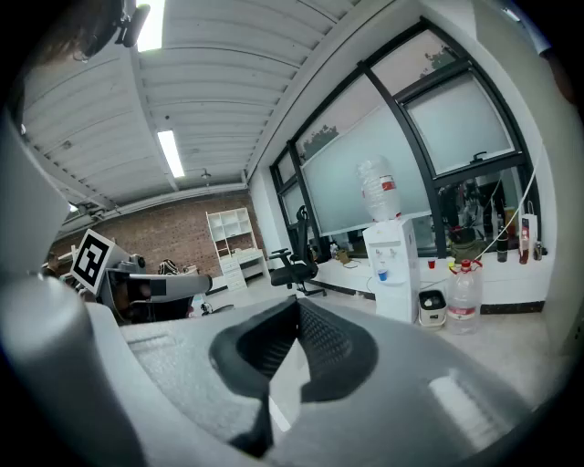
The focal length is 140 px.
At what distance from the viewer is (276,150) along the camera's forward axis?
2594 mm

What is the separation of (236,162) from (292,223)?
6.495ft

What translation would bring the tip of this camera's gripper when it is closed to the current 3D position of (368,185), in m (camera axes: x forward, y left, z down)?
(0.784, -0.530, -0.376)

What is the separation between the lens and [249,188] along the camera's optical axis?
3.842 meters

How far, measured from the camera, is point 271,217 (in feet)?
9.889

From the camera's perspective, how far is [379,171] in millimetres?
814

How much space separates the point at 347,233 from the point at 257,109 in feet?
7.897

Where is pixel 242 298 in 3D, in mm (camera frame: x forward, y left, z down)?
(2354, 988, 1279)

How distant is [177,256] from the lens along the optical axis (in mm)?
2728

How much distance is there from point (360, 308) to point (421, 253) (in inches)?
33.40

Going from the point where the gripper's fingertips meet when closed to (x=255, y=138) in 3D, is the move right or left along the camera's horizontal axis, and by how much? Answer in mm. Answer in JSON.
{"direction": "left", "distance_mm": 761}

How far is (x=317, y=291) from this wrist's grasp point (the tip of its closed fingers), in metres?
1.882

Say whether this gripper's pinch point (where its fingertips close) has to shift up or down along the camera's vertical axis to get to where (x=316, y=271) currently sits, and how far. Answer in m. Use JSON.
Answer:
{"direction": "down", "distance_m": 0.433}

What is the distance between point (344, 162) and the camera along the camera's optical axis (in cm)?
163.4

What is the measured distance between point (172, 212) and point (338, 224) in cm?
377.8

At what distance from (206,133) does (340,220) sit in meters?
2.562

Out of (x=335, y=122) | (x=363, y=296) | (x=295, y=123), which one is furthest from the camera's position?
(x=295, y=123)

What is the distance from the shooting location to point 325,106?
1551mm

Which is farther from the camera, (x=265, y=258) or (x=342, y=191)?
(x=265, y=258)

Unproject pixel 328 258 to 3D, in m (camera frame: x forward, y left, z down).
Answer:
(2.149, -0.547, 0.445)

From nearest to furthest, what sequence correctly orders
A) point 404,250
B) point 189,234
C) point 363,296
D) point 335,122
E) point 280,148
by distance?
1. point 404,250
2. point 363,296
3. point 335,122
4. point 280,148
5. point 189,234

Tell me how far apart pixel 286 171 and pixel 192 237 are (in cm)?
279.2

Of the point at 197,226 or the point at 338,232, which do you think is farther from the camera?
the point at 197,226

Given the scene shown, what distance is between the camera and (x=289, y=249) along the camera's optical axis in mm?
3033

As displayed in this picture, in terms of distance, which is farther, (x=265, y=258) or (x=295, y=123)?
(x=265, y=258)

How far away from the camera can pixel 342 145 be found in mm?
1573

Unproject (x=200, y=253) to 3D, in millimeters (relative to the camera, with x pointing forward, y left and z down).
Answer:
(3046, 2369, 559)
